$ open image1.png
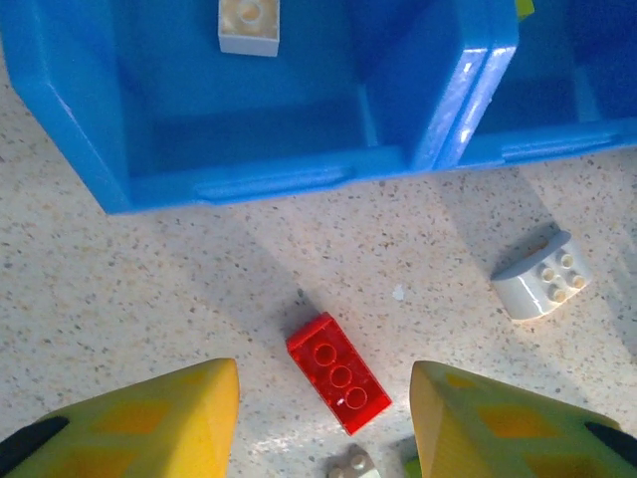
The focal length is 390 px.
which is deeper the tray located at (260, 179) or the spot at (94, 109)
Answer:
The tray located at (260, 179)
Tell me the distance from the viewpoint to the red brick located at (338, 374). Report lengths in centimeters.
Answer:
Approximately 22.1 centimeters
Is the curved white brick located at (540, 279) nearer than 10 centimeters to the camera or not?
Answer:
No
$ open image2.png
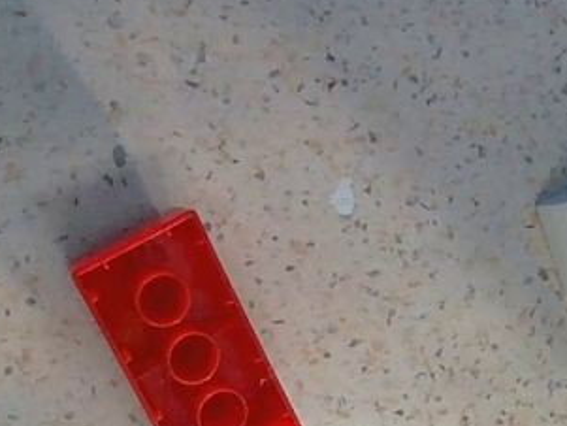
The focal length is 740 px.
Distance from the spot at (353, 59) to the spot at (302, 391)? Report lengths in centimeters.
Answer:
Approximately 9.4 centimeters
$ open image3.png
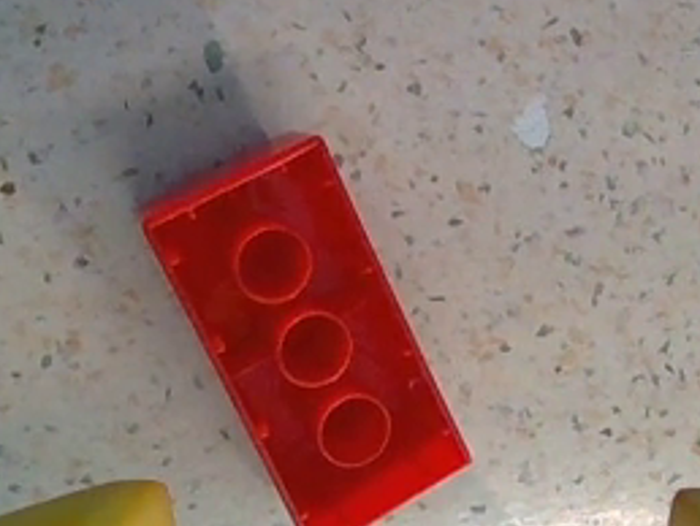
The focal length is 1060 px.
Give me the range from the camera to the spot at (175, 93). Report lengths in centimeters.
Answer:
Approximately 18.4 centimeters
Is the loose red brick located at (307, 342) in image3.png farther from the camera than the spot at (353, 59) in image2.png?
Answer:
No
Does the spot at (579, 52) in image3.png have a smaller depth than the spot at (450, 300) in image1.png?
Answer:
Yes
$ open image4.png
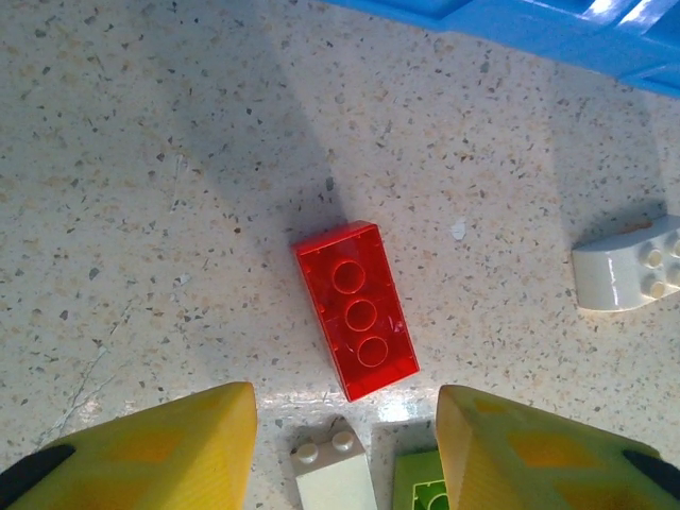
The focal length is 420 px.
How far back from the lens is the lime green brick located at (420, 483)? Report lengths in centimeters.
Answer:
Approximately 17.8 centimeters
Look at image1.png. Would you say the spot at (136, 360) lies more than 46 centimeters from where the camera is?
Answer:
No
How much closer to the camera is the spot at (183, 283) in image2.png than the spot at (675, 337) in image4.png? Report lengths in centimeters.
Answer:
6.5 centimeters
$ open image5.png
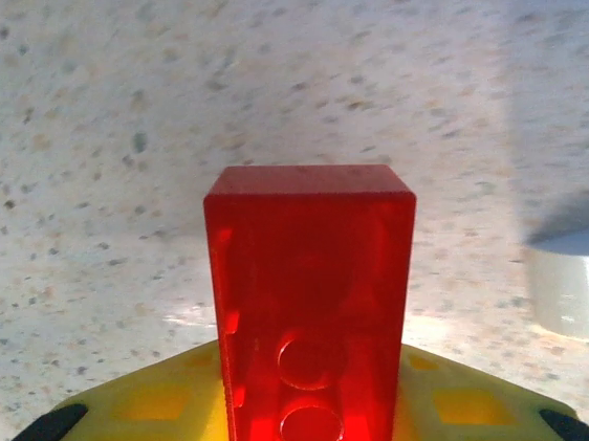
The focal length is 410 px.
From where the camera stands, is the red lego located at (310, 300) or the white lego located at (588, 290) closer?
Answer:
The red lego
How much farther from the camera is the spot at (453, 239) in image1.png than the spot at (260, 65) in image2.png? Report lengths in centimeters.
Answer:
5.7 centimeters
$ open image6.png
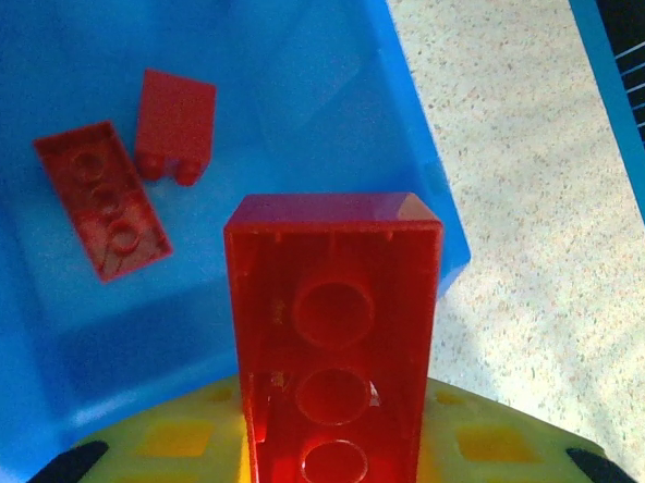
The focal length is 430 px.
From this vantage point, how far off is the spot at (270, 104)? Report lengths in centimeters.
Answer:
Approximately 22.2 centimeters
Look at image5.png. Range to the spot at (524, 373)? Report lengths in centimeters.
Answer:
Approximately 15.2 centimeters
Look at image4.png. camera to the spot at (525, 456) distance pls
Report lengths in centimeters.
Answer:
Approximately 6.8 centimeters
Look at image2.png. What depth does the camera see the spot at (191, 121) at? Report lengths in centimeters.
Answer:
Approximately 19.1 centimeters
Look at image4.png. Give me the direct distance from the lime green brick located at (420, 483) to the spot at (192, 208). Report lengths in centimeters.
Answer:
Approximately 15.0 centimeters
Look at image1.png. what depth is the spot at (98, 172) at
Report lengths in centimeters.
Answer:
Approximately 14.8 centimeters
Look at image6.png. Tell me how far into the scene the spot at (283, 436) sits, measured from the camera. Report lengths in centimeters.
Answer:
Approximately 7.5 centimeters
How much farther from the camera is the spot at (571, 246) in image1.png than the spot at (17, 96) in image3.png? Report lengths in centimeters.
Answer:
7.0 centimeters
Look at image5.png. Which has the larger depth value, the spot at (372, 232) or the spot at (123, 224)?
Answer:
The spot at (123, 224)
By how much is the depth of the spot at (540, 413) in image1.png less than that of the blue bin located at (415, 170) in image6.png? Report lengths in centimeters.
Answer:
7.9 centimeters
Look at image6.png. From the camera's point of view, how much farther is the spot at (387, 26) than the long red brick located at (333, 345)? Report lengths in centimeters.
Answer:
Approximately 7.9 centimeters
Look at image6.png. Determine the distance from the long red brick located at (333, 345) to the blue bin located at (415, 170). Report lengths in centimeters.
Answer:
Approximately 9.2 centimeters
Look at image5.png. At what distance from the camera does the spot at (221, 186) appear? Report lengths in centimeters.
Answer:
Approximately 6.7 centimeters
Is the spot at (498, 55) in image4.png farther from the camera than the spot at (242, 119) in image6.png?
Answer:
No
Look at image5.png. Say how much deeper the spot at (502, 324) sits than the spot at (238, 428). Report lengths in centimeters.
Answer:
Approximately 7.0 centimeters
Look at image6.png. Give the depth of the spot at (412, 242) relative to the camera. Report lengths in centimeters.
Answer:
Approximately 6.3 centimeters
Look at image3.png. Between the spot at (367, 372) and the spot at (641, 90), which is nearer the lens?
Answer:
The spot at (367, 372)
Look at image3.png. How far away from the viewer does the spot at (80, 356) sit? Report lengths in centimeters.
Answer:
Approximately 18.8 centimeters
